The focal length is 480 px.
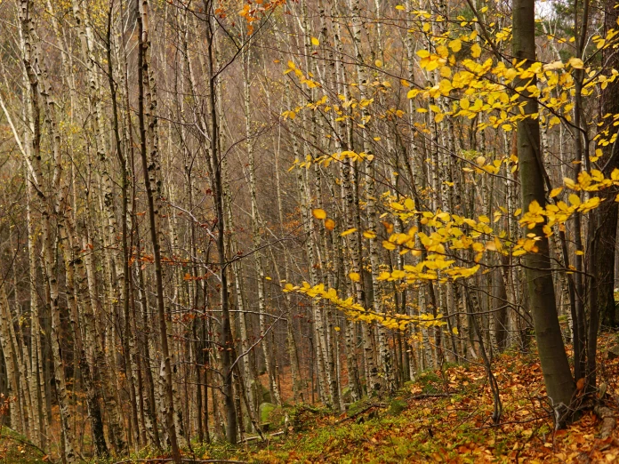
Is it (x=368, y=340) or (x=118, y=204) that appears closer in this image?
(x=368, y=340)

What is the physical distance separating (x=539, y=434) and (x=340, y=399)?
5.50 m

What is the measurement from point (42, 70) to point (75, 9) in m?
1.15

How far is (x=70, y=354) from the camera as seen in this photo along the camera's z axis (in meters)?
21.8

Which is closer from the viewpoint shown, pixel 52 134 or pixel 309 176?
pixel 52 134

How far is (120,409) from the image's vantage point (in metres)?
9.15

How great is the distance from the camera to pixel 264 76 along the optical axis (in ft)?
41.4

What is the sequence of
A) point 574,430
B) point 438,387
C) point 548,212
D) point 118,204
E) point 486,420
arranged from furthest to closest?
1. point 118,204
2. point 438,387
3. point 486,420
4. point 574,430
5. point 548,212

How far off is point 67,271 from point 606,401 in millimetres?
5658

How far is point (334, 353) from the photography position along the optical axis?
11.1 metres

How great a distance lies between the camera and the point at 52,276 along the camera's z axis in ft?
17.6

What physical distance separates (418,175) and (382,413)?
5700mm

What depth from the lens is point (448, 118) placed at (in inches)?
296

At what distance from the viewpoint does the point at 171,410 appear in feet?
14.5

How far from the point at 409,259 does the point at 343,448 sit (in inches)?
508

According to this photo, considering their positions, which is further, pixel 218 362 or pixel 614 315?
pixel 218 362

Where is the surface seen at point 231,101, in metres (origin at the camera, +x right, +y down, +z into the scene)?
(-2.80, -4.69, 17.25)

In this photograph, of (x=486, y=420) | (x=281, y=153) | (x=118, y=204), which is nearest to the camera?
(x=486, y=420)

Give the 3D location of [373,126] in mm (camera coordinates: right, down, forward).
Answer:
(980, -1626, 7431)

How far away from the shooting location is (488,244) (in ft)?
8.15

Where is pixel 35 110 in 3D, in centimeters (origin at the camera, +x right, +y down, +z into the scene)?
(-291, -129, 503)

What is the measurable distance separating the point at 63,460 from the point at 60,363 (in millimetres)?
1926

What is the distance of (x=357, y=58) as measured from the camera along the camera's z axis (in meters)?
5.96
